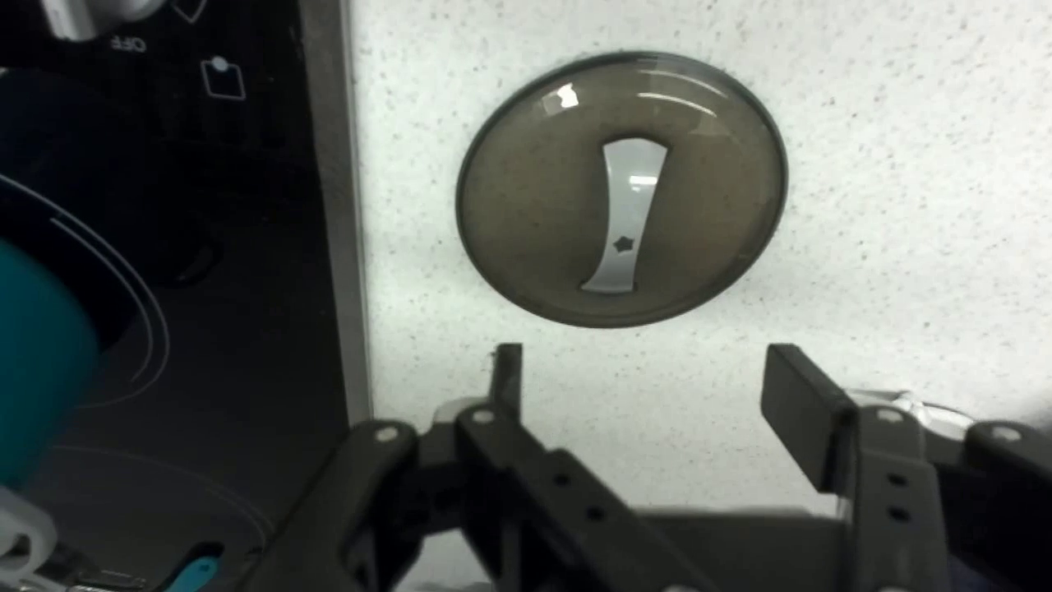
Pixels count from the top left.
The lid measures 0.106m across.
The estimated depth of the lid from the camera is 0.200m.
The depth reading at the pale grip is 0.188m.
